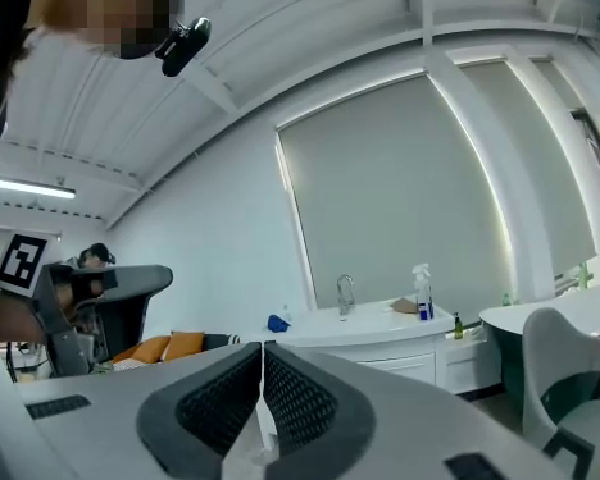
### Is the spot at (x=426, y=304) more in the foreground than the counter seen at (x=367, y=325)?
yes

